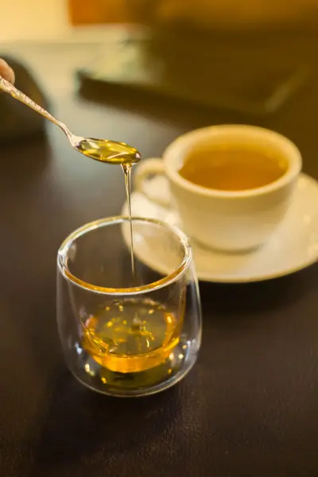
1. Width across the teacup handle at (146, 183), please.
0.022 metres.
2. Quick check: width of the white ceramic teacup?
0.102 metres.
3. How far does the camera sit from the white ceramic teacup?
0.581 metres.
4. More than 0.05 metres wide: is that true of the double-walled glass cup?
Yep.
